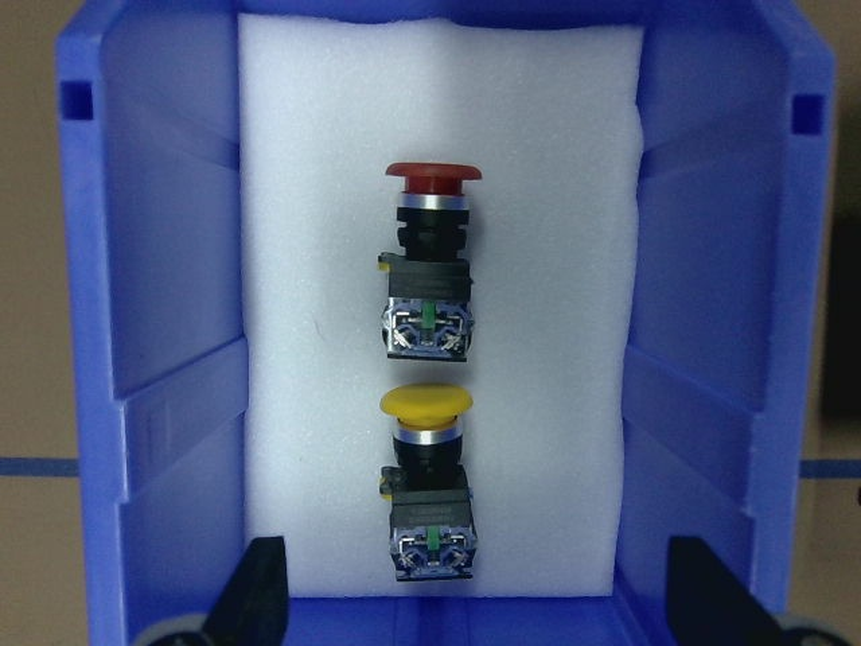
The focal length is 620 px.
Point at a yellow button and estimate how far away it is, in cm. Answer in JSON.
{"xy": [428, 407], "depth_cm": 25.3}
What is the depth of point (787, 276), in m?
0.166
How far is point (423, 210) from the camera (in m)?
0.239
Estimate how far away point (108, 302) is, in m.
0.169
